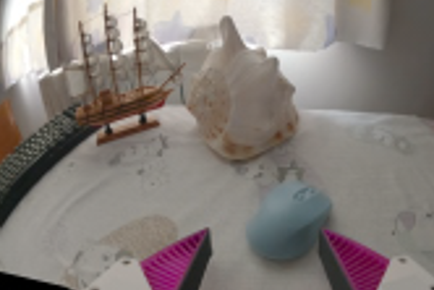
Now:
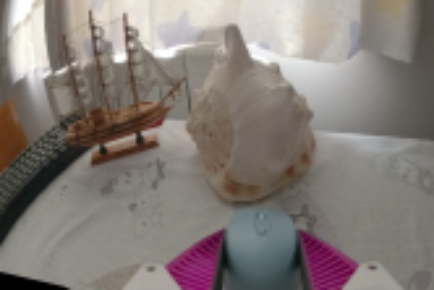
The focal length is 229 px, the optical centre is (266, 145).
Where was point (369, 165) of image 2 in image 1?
[348, 133]
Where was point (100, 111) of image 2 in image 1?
[108, 93]
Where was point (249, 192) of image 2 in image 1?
[245, 151]
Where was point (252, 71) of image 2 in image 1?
[244, 51]
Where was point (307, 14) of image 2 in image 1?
[287, 10]
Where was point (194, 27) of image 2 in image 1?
[186, 26]
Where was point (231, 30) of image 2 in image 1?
[225, 19]
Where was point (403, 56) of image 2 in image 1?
[375, 44]
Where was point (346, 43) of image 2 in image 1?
[322, 33]
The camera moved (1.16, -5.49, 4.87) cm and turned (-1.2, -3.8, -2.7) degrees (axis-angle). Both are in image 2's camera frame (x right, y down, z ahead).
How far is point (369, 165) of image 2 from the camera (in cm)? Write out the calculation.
In image 1: (348, 133)
Lens distortion: too large to triangulate
Depth by eye ≈ 33.4 cm
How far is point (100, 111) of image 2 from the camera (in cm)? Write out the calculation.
In image 1: (108, 93)
Lens distortion: too large to triangulate
Depth by eye ≈ 27.1 cm
